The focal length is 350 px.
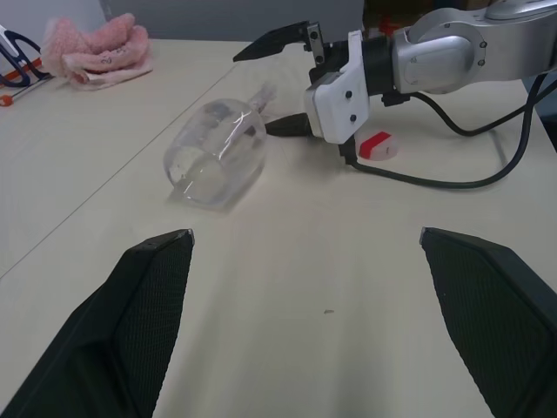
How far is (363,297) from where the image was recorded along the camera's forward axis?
0.212m

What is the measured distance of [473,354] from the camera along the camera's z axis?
77 mm

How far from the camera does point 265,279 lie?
0.748 feet

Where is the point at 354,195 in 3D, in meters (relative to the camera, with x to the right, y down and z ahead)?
(0.064, -0.012, 0.285)

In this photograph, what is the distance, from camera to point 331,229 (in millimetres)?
257

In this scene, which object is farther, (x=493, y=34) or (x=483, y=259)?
(x=493, y=34)

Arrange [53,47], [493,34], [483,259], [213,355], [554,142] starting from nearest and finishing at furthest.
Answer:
[483,259] → [213,355] → [493,34] → [554,142] → [53,47]

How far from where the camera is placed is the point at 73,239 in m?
0.269

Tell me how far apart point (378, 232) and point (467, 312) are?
17.5 centimetres

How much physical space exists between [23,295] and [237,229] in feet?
0.494

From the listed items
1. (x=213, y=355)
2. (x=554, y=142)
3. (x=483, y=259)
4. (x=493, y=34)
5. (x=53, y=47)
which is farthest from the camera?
(x=53, y=47)

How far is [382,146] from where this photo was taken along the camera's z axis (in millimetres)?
318

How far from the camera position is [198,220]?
0.907ft

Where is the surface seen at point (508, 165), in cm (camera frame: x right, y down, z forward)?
(19.5, -3.8, 28.7)

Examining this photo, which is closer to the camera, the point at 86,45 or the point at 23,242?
the point at 23,242

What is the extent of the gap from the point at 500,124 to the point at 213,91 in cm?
35.0

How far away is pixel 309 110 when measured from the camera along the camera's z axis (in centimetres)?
25.9

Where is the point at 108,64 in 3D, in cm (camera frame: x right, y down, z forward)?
(-24.9, -21.6, 50.3)

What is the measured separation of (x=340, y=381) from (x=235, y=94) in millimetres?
386

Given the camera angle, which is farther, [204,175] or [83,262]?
[204,175]

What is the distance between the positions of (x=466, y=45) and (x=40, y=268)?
0.355 m

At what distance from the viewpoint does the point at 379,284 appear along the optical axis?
0.714 feet

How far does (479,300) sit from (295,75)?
1.552ft
